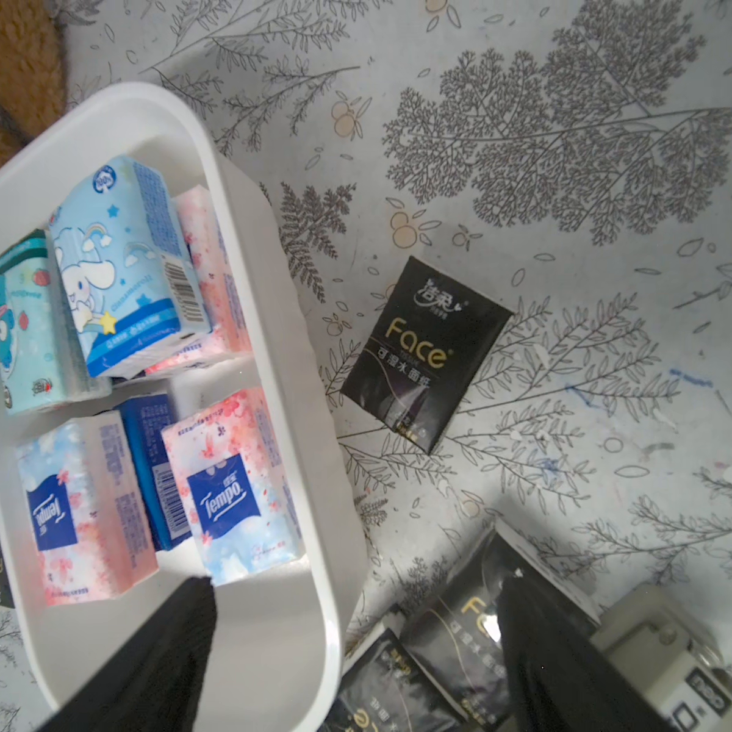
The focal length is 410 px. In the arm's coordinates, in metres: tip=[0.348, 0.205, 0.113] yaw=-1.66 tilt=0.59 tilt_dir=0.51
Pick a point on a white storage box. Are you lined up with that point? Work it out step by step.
White storage box: pixel (132, 128)
Where the gripper would land: (434, 489)
Error right in the picture ≈ -0.116 m
Error up in the picture ≈ 0.144 m
Picture right, in the arm's axes = (cos(yaw), sin(yaw)) = (cos(-1.66), sin(-1.66)) = (-0.089, -0.996)
Picture up, in the arm's axes = (-sin(yaw), cos(yaw)) = (0.996, -0.089)
Move = error right * picture right + error up * picture up = -0.116 * (-0.089, -0.996) + 0.144 * (0.996, -0.089) = (0.154, 0.103) m
Target = tip + move = (0.348, 0.205) + (0.154, 0.103) = (0.502, 0.308) m
Distance to move = sqrt(0.154^2 + 0.103^2) = 0.185 m
Lined up (within 0.02 m)? 0.185 >= 0.02, so no
